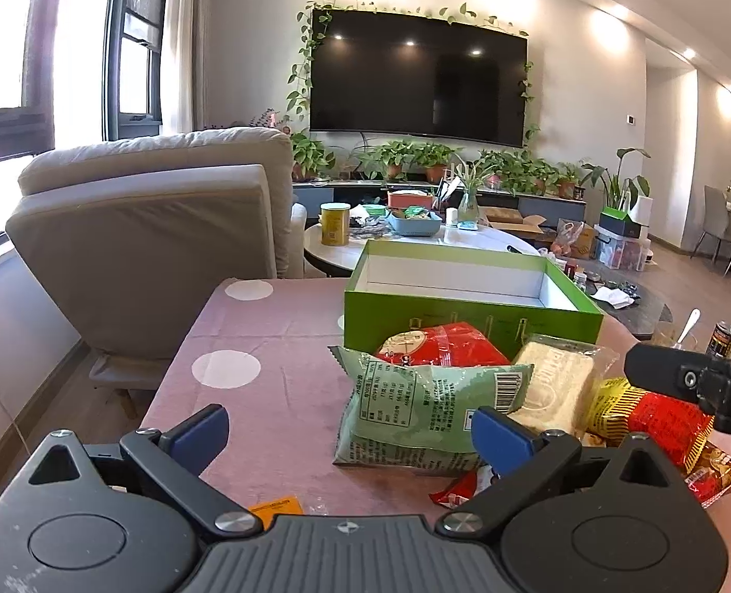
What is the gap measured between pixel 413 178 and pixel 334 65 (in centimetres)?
96.1

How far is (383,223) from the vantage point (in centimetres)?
127.9

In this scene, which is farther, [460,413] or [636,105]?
[636,105]

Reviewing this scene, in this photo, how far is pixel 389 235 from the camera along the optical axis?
48.64 inches

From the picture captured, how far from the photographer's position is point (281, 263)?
0.841 metres

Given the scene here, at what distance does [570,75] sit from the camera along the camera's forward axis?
8.143ft

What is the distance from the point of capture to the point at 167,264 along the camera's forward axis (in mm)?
641

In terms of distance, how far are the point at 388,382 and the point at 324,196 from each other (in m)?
2.368

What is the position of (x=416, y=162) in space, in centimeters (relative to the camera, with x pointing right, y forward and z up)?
(35.2, 253.4, 91.3)

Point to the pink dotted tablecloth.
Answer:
(265,334)

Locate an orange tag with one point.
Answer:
(276,505)

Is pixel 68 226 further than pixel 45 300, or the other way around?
pixel 45 300

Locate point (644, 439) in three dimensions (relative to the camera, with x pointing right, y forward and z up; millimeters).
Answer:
(74, 78, -36)

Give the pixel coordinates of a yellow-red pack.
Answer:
[659, 422]

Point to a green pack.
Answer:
(426, 412)

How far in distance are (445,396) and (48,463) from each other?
198 mm

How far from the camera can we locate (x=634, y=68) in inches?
97.12

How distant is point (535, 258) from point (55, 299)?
3.067 ft

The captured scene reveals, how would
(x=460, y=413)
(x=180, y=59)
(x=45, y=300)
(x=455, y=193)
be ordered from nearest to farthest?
(x=460, y=413) < (x=45, y=300) < (x=455, y=193) < (x=180, y=59)

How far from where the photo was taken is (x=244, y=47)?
216.2cm

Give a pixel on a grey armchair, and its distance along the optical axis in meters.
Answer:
(151, 231), 0.581 meters

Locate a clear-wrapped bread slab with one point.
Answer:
(556, 386)

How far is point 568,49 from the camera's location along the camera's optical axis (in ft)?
7.821
